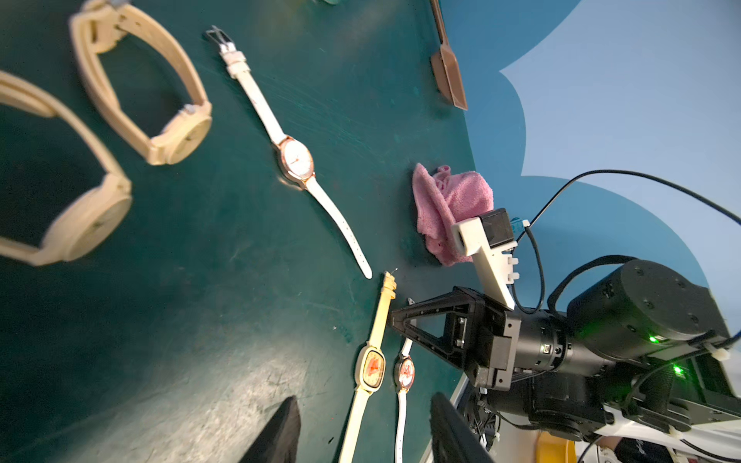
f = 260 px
In the wrist-mounted camera's picture, how far above or below the tool's aim does the white-strapped watch @ (x=294, y=156) appear? Give it in cm. Reply in plain English.
Answer:
On the wrist cam picture, the white-strapped watch @ (x=294, y=156) is away from where the fingers aim, vertically, by 6.0 centimeters up.
How far to the left or right of where the gripper is pointing is the pink cloth @ (x=451, y=198)? Give it in cm. Reply in plain English.
Answer:
The side offset from the fingertips to the pink cloth @ (x=451, y=198) works out to 11.8 centimeters right.
right of the claw: the larger looped watch @ (x=106, y=20)?
Answer:
no
